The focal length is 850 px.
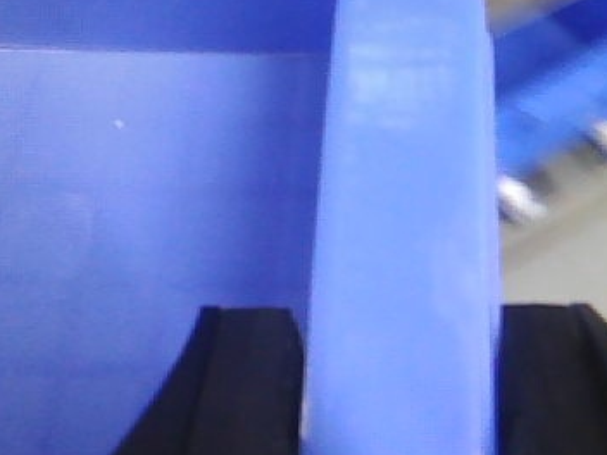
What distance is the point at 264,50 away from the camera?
32.6 cm

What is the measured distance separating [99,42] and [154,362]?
109 millimetres

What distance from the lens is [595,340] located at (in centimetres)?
10.0

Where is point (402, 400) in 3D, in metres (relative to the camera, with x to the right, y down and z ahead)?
(0.011, 0.019, 0.096)

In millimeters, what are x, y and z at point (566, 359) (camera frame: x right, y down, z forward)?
(31, 15, 101)

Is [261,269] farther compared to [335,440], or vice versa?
[261,269]

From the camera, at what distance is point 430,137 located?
105 millimetres

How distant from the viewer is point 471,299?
10.1cm

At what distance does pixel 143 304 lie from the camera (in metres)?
0.306

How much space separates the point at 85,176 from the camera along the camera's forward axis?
29.7 centimetres

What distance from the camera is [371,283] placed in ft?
0.343

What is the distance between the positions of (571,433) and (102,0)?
0.733ft

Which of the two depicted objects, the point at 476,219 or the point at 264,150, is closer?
the point at 476,219

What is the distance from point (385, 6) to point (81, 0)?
18.8 cm

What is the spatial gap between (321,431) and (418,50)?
47mm

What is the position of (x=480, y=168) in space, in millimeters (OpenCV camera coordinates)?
(23, -8, 110)

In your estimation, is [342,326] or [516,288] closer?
[342,326]

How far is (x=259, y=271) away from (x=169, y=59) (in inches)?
3.24

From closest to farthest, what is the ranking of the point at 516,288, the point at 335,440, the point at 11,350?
the point at 335,440 < the point at 11,350 < the point at 516,288

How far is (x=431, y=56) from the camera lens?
0.348 feet

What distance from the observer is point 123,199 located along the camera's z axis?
298 mm

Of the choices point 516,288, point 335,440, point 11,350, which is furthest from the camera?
point 516,288

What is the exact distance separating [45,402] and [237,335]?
0.198 metres
